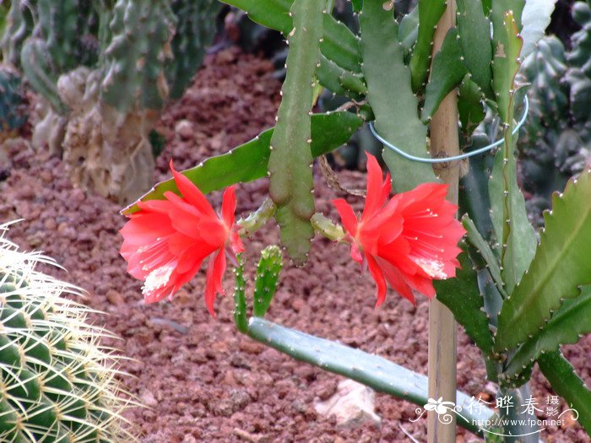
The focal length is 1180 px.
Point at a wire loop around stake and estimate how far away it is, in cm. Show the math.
Position in the image: (455, 156)
Edge pixels: (384, 144), (523, 124)
Size in pixels = sqrt((523 - 384)**2 + (144 - 124)**2) = 140 px
Real size ~ 13.0 cm
Distance = focal length * real size / size in pixels = 1180 * 13.0 / 140 = 109.6 cm
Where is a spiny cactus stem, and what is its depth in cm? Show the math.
Position in the image: (240, 297)
Edge pixels: (239, 254), (242, 332)
Size in pixels = sqrt((242 - 239)**2 + (332 - 254)**2) = 78 px
Real size ~ 8.3 cm
Distance = focal length * real size / size in pixels = 1180 * 8.3 / 78 = 125.6 cm
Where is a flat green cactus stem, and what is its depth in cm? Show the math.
Position in the image: (505, 159)
Edge pixels: (500, 2), (510, 293)
Size in pixels = sqrt((510 - 500)**2 + (293 - 2)**2) = 291 px
Real size ~ 25.8 cm
Distance = focal length * real size / size in pixels = 1180 * 25.8 / 291 = 104.6 cm
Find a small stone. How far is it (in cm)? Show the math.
Position in the image: (350, 405)
Edge pixels: (316, 403), (374, 407)
Size in pixels = sqrt((374 - 316)**2 + (407 - 403)**2) = 58 px
Real size ~ 7.1 cm
Distance = focal length * real size / size in pixels = 1180 * 7.1 / 58 = 144.4 cm
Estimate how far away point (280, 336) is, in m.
1.249
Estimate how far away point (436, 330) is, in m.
1.076
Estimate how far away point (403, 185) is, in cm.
102.0
